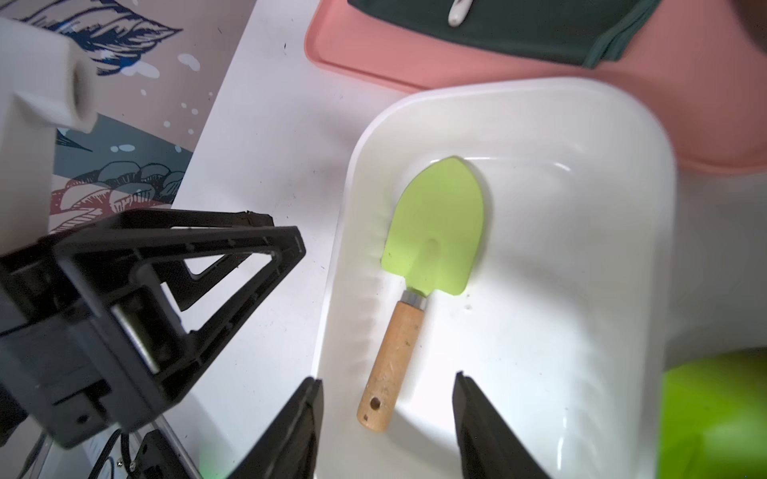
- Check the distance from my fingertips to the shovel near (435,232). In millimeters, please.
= 124
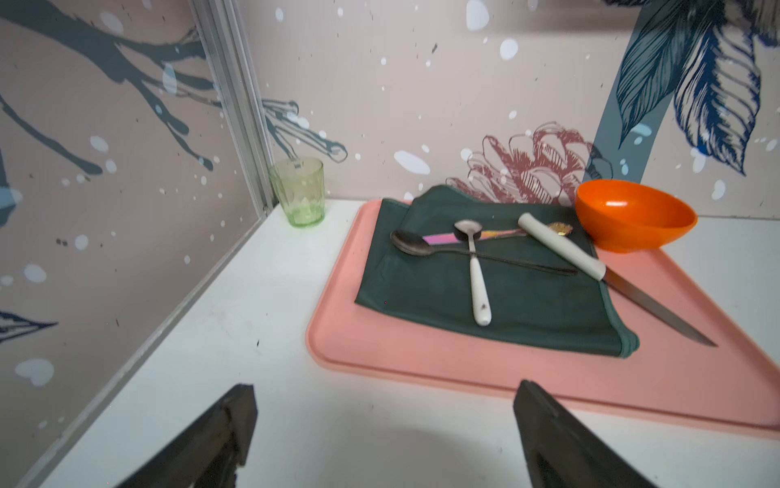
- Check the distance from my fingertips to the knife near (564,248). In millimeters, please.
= 312
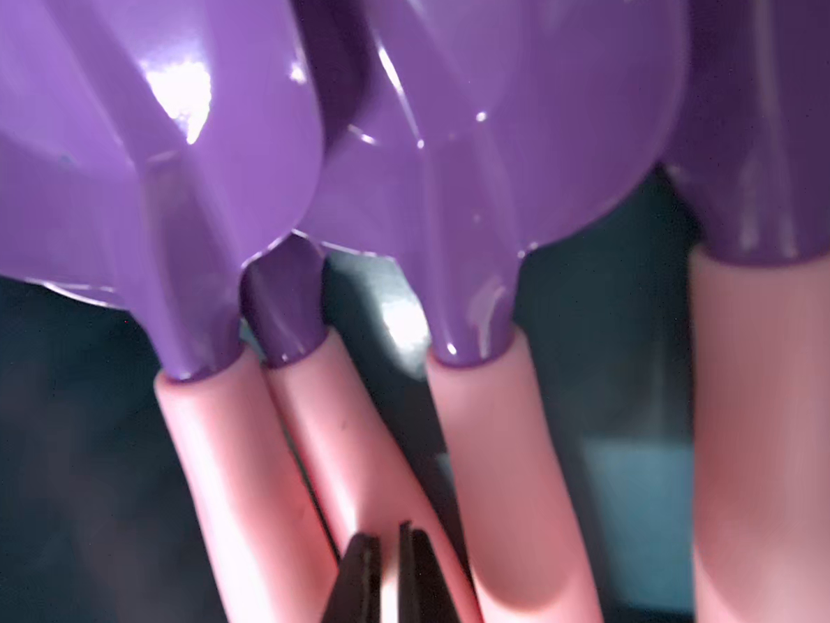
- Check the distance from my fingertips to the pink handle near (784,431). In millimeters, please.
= 70
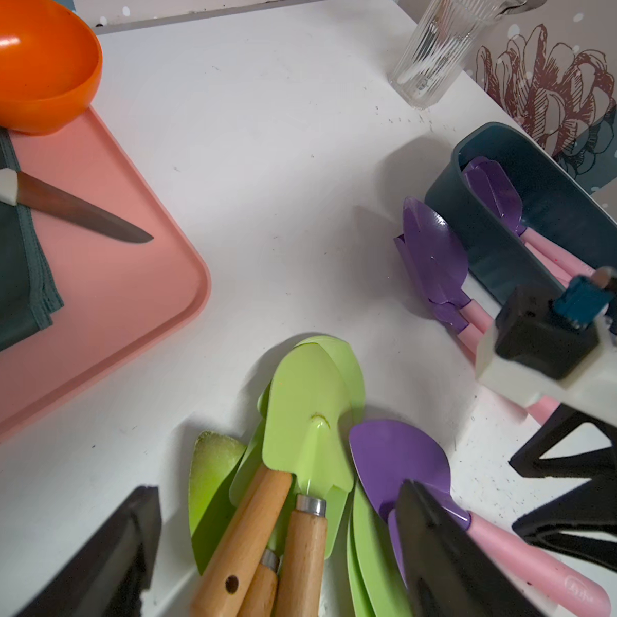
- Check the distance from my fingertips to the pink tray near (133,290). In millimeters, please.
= 199
